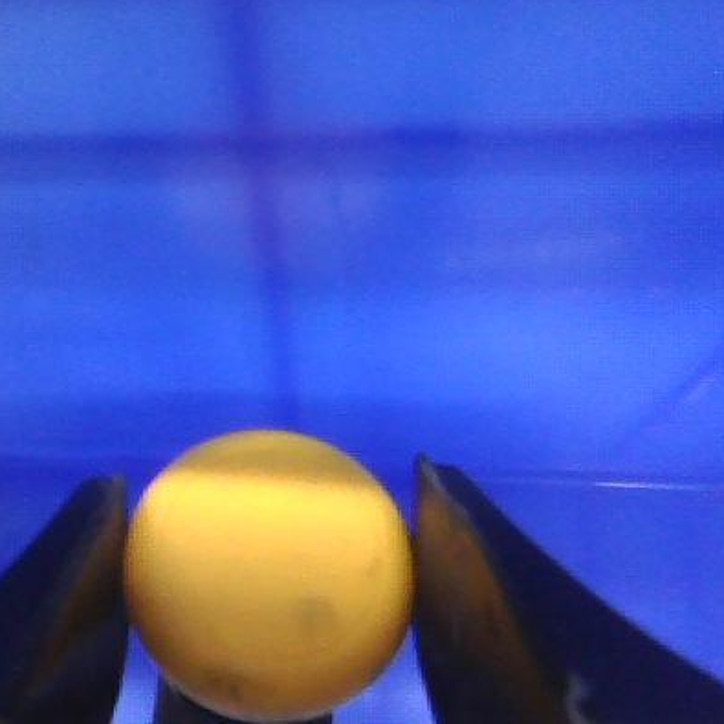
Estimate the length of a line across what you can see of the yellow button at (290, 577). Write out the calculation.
Actual size ≈ 3.1 cm
Edge pixels: (125, 577), (413, 577)
Apparent size = 413 − 125 = 288 px
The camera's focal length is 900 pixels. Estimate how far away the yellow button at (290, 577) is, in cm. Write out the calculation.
Distance from the camera = focal length × actual size ÷ apparent size = 900 × 3.1 ÷ 288 = 9.7 cm
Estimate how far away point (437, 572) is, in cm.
9.2
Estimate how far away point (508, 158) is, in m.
0.085
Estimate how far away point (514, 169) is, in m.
0.087
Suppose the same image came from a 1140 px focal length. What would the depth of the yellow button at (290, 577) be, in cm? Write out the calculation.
Distance from the camera = focal length × actual size ÷ apparent size = 1140 × 3.1 ÷ 288 = 12.3 cm
